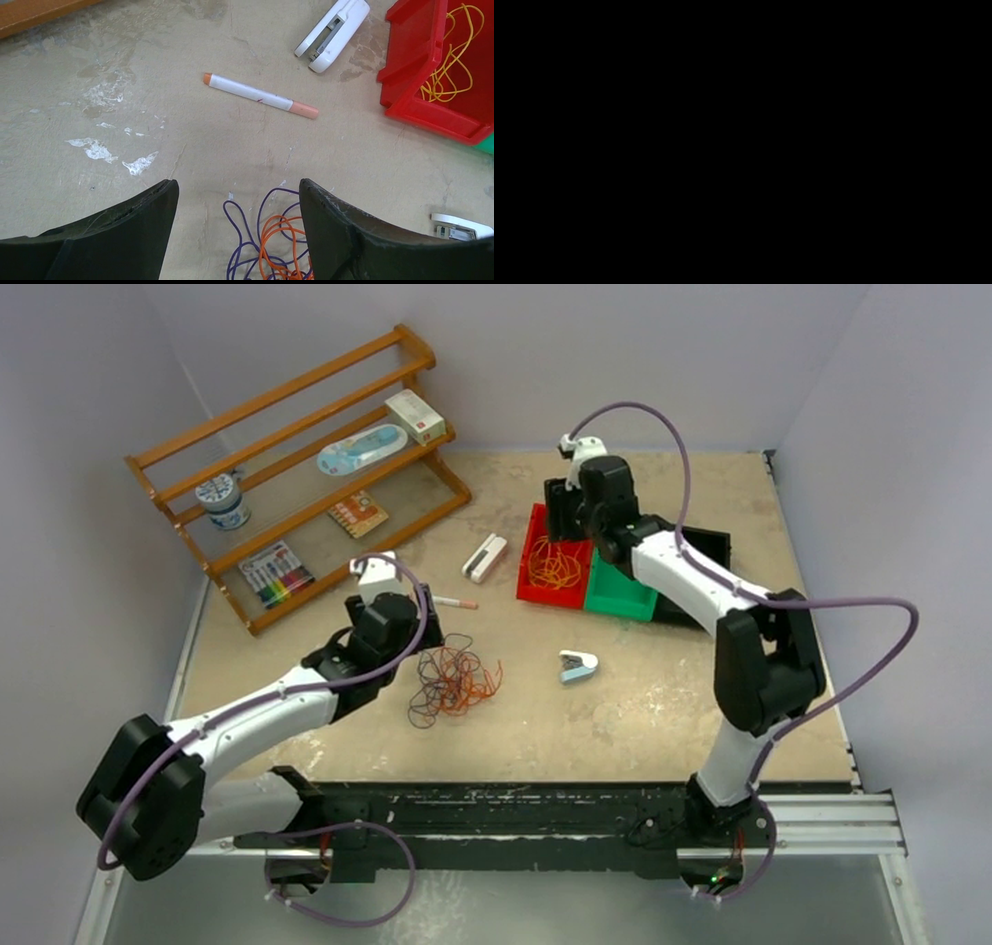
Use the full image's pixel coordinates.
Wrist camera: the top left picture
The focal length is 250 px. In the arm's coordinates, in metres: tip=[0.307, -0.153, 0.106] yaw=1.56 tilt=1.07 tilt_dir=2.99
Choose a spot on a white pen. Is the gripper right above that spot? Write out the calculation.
White pen: at (260, 96)
Where the gripper would land: (218, 190)
Offset right in the image ≈ 0.037 m
Offset up in the image ≈ 0.092 m
Image right, in the arm's axes = (cos(yaw), sin(yaw)) = (cos(1.56), sin(1.56)) = (0.011, 1.000)
Image up, in the arm's axes = (-sin(yaw), cos(yaw)) = (-1.000, 0.011)
Move = offset right × image right + offset up × image up = 0.037 × (0.011, 1.000) + 0.092 × (-1.000, 0.011) = (-0.092, 0.038) m
Target = tip + move = (0.307, -0.153) + (-0.092, 0.038) = (0.215, -0.115) m
Length of the move = √((-0.092)² + 0.038²) = 0.100 m
Lined up (within 0.02 m)? 0.100 ≥ 0.02, so no
